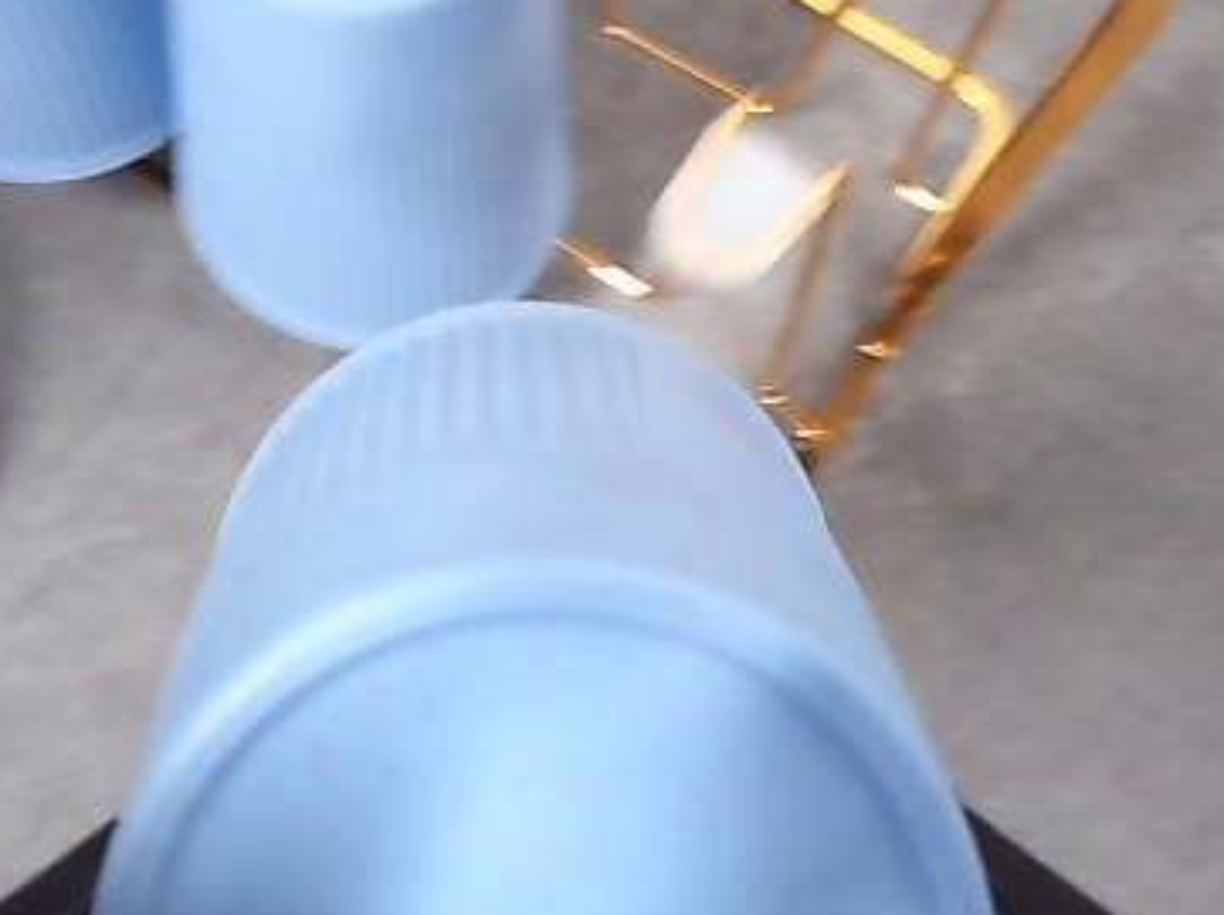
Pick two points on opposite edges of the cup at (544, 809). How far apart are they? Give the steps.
Actual size ~ 4.9 cm
Endpoints: (125, 813), (952, 807)
Size in the image = sqrt((952 - 125)**2 + (813 - 807)**2) = 827 px
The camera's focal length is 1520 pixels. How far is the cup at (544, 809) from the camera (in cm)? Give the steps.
Depth = focal length * actual size / size in the image = 1520 * 4.9 / 827 = 9.0 cm
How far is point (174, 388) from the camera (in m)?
0.363
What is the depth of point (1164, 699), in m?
0.349
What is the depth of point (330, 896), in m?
0.090
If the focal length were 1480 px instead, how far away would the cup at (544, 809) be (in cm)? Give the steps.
Depth = focal length * actual size / size in the image = 1480 * 4.9 / 827 = 8.8 cm
